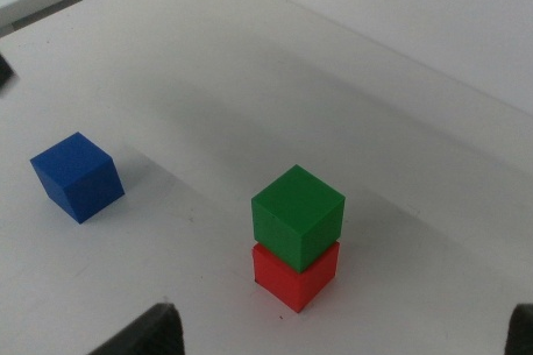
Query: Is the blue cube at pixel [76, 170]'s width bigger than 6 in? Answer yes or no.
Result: No.
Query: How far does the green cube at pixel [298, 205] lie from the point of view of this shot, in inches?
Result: 14.6 in.
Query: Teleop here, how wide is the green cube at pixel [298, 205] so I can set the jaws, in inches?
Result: 2.6 in.
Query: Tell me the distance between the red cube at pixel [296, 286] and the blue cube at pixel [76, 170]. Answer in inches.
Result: 8.5 in.
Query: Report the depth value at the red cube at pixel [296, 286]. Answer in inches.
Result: 16.0 in.
